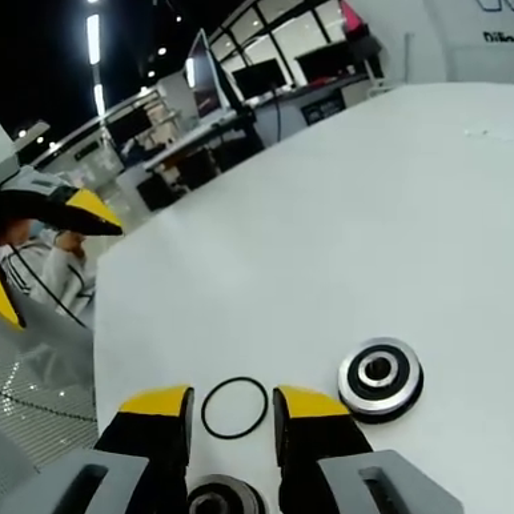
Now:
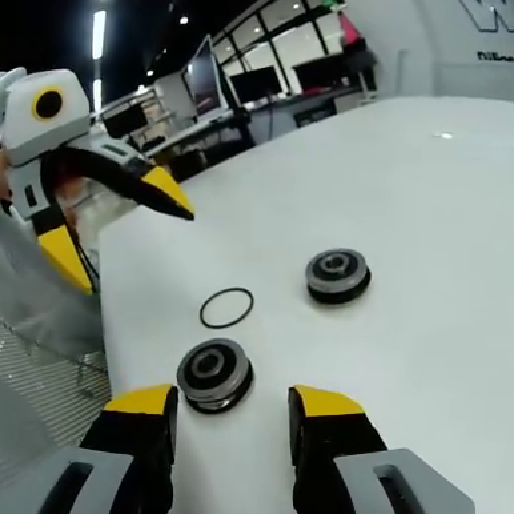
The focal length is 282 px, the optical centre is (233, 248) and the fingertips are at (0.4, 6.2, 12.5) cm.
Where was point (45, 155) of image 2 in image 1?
out of view
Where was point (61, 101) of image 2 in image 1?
out of view
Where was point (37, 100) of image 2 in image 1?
out of view
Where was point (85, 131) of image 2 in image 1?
[16, 171]
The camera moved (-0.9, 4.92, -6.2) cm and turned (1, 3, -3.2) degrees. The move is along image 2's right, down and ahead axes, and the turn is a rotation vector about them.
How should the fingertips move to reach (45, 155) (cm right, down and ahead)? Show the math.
In image 1: out of view, so can't triangulate
Depth by eye ≈ 18.3 cm
Right of the camera ≈ -15.3 cm
Down from the camera ≈ -7.6 cm
From the fingertips = (right, down, depth) − fingertips = (-15.3, -7.6, 18.3) − (0.4, 6.2, 12.5) = (-15.7, -13.8, 5.8) cm
Between the fingers? no
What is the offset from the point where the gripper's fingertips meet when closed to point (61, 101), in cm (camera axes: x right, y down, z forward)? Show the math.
In image 1: out of view, so can't triangulate
Depth by eye ≈ 16.5 cm
Right of the camera ≈ -13.2 cm
Down from the camera ≈ -11.2 cm
From the fingertips = (right, down, depth) − fingertips = (-13.2, -11.2, 16.5) − (0.4, 6.2, 12.5) = (-13.6, -17.4, 4.0) cm
Between the fingers? no
